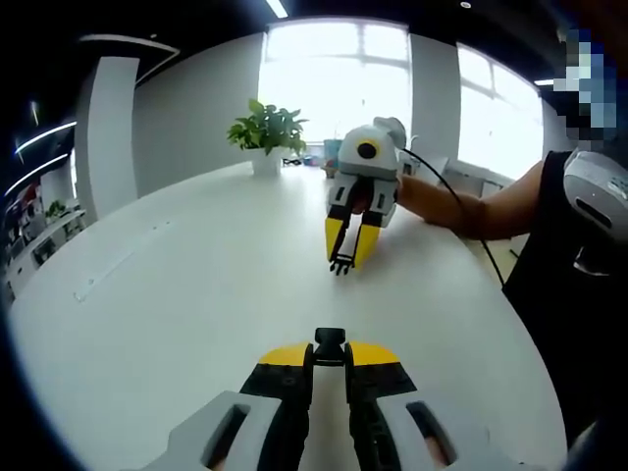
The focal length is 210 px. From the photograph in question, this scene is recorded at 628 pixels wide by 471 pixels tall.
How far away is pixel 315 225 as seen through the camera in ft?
1.214

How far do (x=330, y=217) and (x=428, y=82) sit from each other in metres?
2.494

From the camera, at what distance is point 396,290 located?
216 millimetres

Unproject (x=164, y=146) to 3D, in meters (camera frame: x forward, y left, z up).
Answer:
(2.020, 2.243, 1.408)

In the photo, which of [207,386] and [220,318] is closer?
[207,386]

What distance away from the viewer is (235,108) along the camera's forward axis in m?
1.860

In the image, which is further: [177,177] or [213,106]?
[177,177]

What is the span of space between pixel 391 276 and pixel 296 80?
249.6 centimetres

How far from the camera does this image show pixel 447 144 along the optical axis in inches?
72.71

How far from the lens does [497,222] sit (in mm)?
302

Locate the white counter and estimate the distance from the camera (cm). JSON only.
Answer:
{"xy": [177, 285], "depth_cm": 20.6}

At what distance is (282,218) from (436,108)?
2370 mm

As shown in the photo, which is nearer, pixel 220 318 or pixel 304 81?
pixel 220 318

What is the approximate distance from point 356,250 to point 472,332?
154 millimetres

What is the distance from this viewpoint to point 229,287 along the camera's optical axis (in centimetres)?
21.3

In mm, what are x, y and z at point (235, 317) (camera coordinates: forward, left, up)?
(175, 82, -66)

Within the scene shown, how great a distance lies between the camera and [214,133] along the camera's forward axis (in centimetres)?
199.2

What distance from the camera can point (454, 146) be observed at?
183.7 centimetres

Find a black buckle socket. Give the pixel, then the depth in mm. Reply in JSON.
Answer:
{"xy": [330, 346], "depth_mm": 119}
